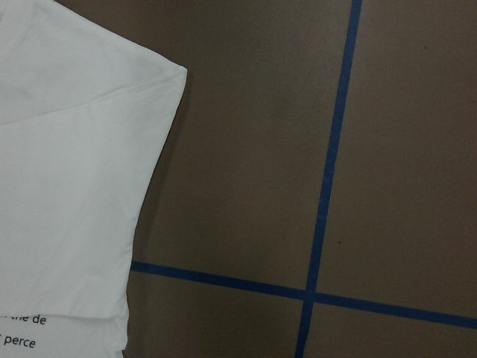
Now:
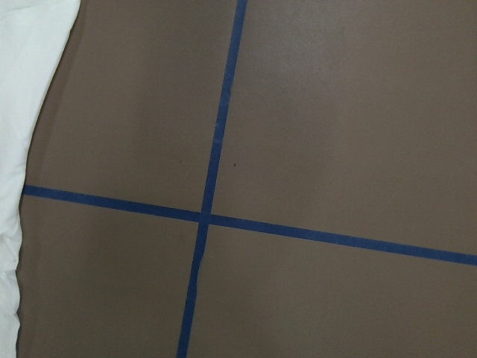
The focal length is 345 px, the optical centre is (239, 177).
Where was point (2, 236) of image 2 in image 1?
[113, 317]
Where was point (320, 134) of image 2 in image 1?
[426, 211]
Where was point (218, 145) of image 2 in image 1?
[322, 222]
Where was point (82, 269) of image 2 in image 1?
[188, 346]
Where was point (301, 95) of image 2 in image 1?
[405, 172]
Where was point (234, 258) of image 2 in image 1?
[340, 337]
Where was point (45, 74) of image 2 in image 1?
[150, 151]
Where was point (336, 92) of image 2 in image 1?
[441, 168]
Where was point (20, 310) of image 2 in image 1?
out of view
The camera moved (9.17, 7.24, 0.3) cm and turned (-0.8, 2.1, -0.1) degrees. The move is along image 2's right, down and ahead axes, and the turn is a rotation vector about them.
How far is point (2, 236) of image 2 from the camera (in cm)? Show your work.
Match in image 1: (113, 317)
Lens distortion: small
Without the rotation = (113, 317) rotated by (0.8, -2.1, 0.1) degrees = (99, 313)
Shift in x = 99 - 2 = 97 px
Pixels from centre = 99 - 239 = -140 px
Depth = (focal length * move right - pixels from centre * move ahead) / shift = (345 * 9.17 - (-140) * 0.3) / 97 = (3163.65 - (-42)) / 97 = 3205.65 / 97 = 33.0 cm
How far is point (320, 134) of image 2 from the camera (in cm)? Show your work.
Match in image 1: (426, 211)
Lens distortion: small
Without the rotation = (426, 211) rotated by (0.8, -2.1, 0.1) degrees = (410, 206)
Shift in x = 410 - 320 = 90 px
Pixels from centre = 410 - 239 = 171 px
Depth = (focal length * move right - pixels from centre * move ahead) / shift = (345 * 9.17 - 171 * 0.3) / 90 = (3163.65 - 51.3) / 90 = 3112.35 / 90 = 34.6 cm
